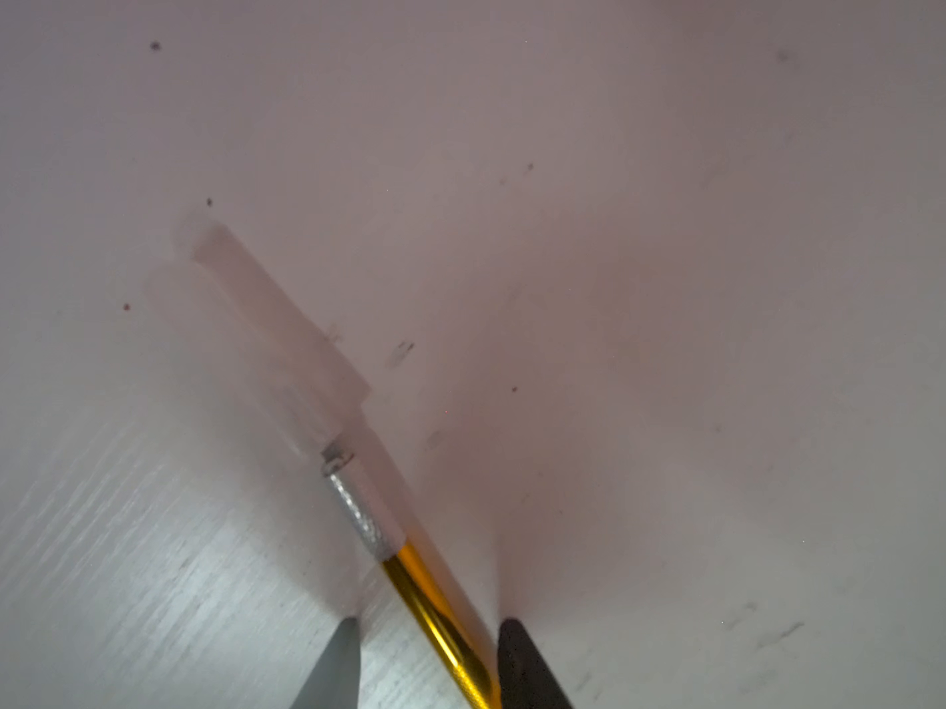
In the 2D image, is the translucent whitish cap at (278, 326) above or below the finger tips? above
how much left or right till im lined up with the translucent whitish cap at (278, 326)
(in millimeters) 29 left
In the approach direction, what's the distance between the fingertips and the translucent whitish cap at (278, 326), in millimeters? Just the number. 21
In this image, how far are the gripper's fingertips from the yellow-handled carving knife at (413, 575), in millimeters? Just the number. 14
